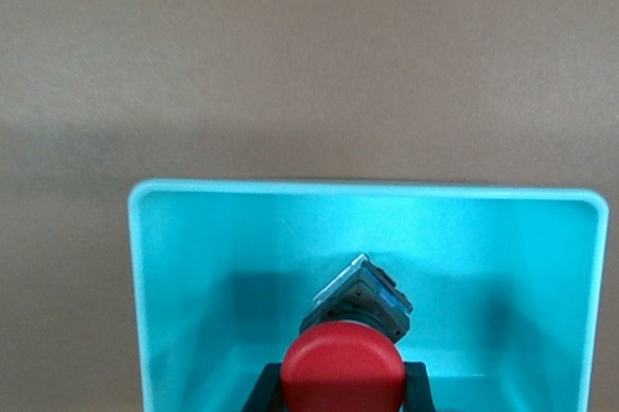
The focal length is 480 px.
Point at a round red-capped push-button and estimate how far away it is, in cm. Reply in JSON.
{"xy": [342, 371], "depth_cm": 14.4}
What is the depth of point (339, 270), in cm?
22.4
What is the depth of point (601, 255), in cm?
14.8
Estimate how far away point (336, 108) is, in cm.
20.9
